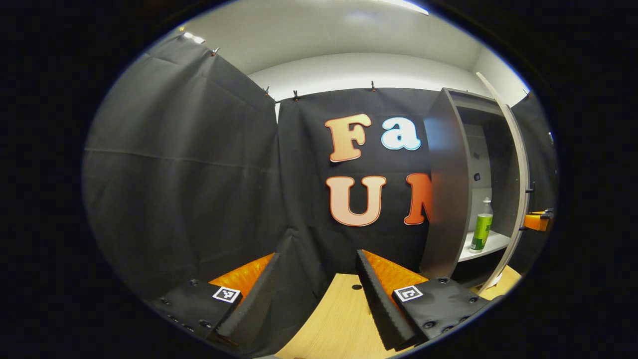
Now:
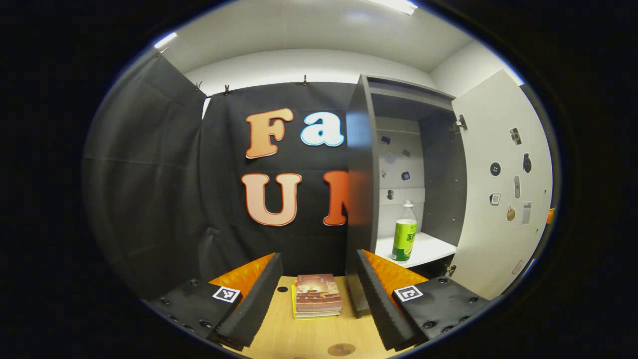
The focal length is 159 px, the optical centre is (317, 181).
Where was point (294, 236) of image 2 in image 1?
[375, 235]
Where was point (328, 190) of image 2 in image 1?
[410, 192]
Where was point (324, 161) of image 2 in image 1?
[405, 164]
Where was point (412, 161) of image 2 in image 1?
[481, 163]
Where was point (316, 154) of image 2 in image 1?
[397, 158]
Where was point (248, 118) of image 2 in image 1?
[327, 123]
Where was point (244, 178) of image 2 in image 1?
[329, 181]
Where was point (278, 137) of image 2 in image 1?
[360, 142]
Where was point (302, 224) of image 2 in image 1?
[384, 223]
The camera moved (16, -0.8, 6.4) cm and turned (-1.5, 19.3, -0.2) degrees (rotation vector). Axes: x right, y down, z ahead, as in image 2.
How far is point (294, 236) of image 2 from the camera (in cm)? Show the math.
Same point in image 1: (375, 235)
Lens distortion: too large to triangulate
Depth by eye ~ 78.9 cm
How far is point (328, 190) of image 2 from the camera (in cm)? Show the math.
Same point in image 1: (410, 192)
Lens distortion: too large to triangulate
Depth by eye ~ 78.1 cm
